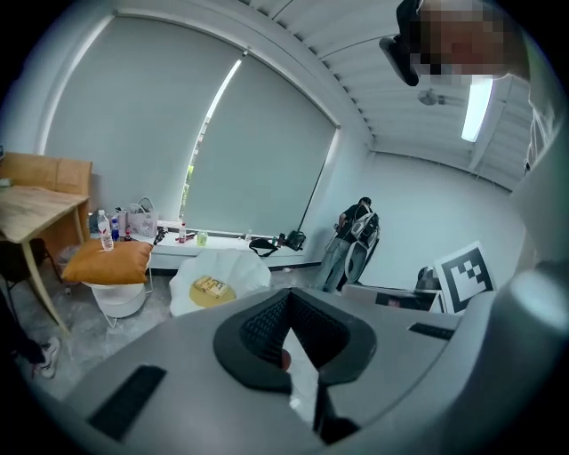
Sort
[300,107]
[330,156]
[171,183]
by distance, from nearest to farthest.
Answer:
[171,183]
[300,107]
[330,156]

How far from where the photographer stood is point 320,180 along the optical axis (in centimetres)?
205.1

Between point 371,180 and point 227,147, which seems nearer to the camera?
point 227,147

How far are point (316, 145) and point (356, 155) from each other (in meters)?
0.930

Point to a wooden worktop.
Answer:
(31, 208)

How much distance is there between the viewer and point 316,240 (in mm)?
2276

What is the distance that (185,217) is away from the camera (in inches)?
44.71

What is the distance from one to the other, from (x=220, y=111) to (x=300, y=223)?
183.5 centimetres

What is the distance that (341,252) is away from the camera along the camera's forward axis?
5.252ft

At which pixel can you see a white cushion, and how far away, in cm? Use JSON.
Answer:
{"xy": [244, 267], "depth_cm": 112.3}

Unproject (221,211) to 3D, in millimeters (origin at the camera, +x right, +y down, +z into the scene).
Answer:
(-692, -151, 1355)

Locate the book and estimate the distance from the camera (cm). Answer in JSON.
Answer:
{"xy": [212, 286], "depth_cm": 92.8}

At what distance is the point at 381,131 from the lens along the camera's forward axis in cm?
179.5

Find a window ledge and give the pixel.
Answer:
[169, 243]

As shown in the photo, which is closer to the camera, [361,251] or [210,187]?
[210,187]

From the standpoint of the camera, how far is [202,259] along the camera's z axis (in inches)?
41.32

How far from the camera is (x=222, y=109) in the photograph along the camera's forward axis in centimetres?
94.6

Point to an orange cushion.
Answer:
(107, 260)

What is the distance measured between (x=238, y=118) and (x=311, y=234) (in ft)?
5.937

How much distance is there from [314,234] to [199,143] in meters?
1.929

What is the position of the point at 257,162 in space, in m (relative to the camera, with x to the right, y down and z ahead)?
(-0.319, -0.705, 1.381)

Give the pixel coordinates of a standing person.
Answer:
(349, 216)

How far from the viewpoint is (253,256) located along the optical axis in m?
1.229
